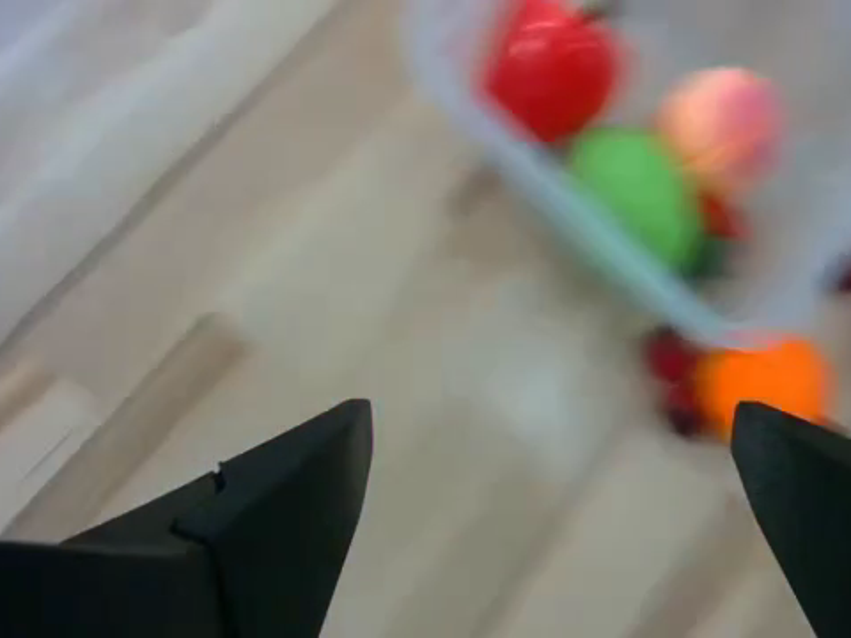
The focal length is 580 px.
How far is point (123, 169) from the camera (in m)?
0.235
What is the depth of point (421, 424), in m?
0.241
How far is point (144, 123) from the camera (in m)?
0.239
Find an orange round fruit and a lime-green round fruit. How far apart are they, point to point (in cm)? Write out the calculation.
Orange round fruit: at (779, 374), depth ~ 23.4 cm
Lime-green round fruit: at (623, 165), depth ~ 21.9 cm
Offset across the image ~ 10.5 cm
Depth offset = 23.4 - 21.9 = 1.5 cm
Straight-line distance = sqrt(offset across the image**2 + depth offset**2) = sqrt(10.5**2 + 1.5**2) = 10.6 cm
